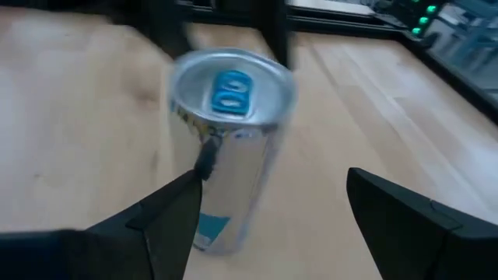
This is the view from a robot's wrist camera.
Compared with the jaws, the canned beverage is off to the left.
